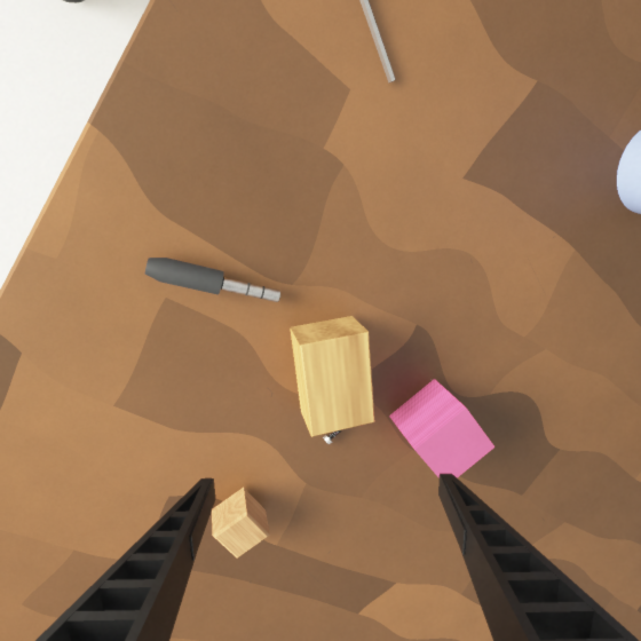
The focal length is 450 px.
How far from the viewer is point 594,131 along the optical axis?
9.70 inches

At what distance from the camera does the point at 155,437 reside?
0.240 meters

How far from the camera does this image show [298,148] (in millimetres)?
211

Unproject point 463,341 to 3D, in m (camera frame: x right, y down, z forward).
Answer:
(0.086, 0.013, 0.269)

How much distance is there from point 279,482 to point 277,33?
0.234m

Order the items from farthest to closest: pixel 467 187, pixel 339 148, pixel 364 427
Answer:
pixel 364 427, pixel 467 187, pixel 339 148

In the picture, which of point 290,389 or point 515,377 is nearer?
point 290,389

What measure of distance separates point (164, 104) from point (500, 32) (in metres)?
0.163

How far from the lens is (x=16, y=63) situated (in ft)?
2.554

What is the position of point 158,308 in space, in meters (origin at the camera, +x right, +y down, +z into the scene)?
(-0.079, -0.006, 0.219)

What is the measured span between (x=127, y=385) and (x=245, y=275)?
8.2cm

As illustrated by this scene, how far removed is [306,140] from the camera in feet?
0.692

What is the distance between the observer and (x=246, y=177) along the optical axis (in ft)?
0.688

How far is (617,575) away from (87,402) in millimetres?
442

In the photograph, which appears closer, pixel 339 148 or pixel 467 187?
pixel 339 148

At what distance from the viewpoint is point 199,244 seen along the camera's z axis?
0.214m

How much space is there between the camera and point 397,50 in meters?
0.208
